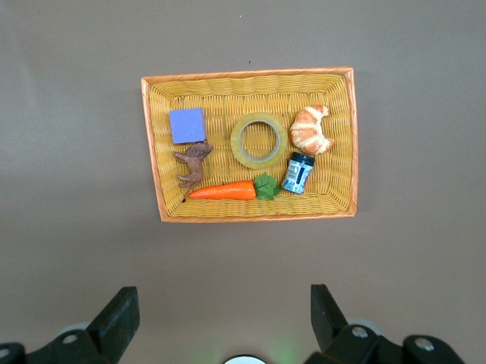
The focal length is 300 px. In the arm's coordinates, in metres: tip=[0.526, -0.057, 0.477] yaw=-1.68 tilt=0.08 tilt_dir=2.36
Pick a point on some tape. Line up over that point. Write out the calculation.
Tape: pixel (252, 162)
Spot straight below the gripper: (248, 171)
Error right in the picture ≈ 0.009 m
Error up in the picture ≈ 0.024 m
Picture right, in the arm's axes = (cos(yaw), sin(yaw)) = (cos(-1.68), sin(-1.68)) = (-0.109, -0.994)
Picture up, in the arm's axes = (-sin(yaw), cos(yaw)) = (0.994, -0.109)
Move = error right × picture right + error up × picture up = 0.009 × (-0.109, -0.994) + 0.024 × (0.994, -0.109) = (0.023, -0.012) m
New position = tip + move = (0.526, -0.057) + (0.023, -0.012) = (0.549, -0.069) m
Length of the move = √(0.023² + (-0.012)²) = 0.026 m
Lined up before the move (within 0.02 m)? 0.026 ≥ 0.02, so no
